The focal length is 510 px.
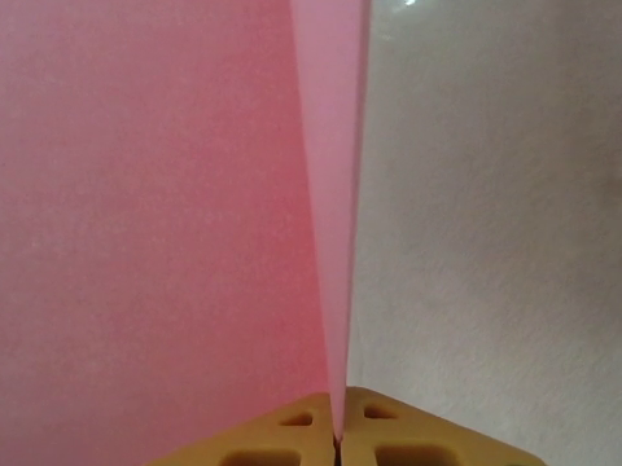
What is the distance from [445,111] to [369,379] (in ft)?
0.315

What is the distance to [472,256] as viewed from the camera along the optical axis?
13.4 cm

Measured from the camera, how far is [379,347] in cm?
17.0

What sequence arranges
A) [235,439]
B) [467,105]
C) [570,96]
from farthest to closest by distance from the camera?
[467,105] > [570,96] > [235,439]

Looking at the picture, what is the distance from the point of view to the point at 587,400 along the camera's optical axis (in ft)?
0.380

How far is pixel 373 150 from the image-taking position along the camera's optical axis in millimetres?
153

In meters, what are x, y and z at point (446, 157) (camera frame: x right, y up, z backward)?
(0.036, 0.020, -0.134)

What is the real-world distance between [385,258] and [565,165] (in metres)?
0.064

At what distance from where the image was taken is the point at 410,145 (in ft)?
0.468

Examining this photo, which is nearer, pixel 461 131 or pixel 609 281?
pixel 609 281

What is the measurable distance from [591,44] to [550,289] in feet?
0.181

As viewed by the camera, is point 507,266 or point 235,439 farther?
point 507,266

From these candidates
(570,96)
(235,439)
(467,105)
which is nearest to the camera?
(235,439)

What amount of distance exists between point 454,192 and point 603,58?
0.048m

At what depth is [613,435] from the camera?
11.3 cm

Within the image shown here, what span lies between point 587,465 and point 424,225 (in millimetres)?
72

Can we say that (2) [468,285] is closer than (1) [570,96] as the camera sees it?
No

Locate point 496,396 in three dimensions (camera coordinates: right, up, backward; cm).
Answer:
(5.1, -4.5, -13.6)

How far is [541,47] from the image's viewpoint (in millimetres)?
108

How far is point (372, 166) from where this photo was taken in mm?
155

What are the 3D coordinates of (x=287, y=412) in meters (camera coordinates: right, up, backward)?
(-0.004, -0.029, -0.082)

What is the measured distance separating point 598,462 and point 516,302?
4.2 centimetres

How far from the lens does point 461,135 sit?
129 millimetres
